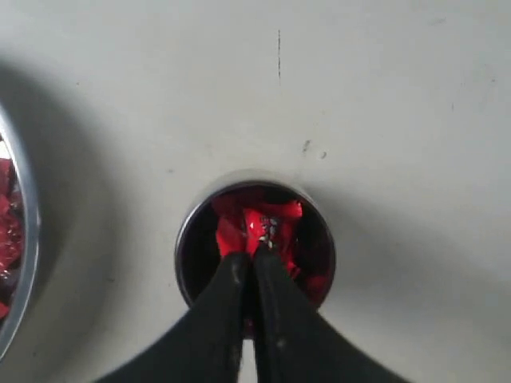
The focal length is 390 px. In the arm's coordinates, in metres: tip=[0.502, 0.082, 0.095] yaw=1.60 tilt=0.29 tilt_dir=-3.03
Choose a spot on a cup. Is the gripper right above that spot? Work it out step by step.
Cup: at (182, 239)
Going straight down, the gripper lands at: (254, 216)
Offset right in the picture ≈ -0.029 m
Offset up in the picture ≈ 0.003 m
Picture right, in the arm's axes = (cos(yaw), sin(yaw)) = (cos(1.60), sin(1.60)) = (-0.029, 1.000)
Picture up, in the arm's axes = (-sin(yaw), cos(yaw)) = (-1.000, -0.029)
Move = offset right * picture right + offset up * picture up = -0.029 * (-0.029, 1.000) + 0.003 * (-1.000, -0.029) = (-0.002, -0.029) m
Target = tip + move = (0.502, 0.082) + (-0.002, -0.029) = (0.500, 0.053) m
Distance to move = sqrt((-0.002)^2 + (-0.029)^2) = 0.029 m
Lined up (within 0.02 m)? 0.029 >= 0.02, so no
